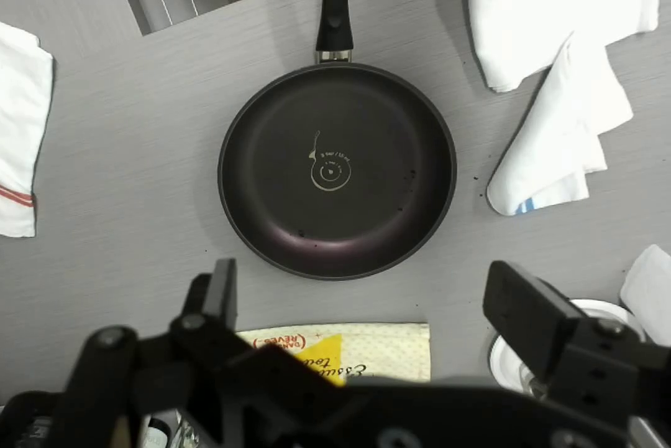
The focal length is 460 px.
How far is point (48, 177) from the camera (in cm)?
72.4
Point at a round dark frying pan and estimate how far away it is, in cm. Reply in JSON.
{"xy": [338, 160], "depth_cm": 65.8}
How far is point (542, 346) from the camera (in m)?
0.128
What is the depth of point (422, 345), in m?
0.774
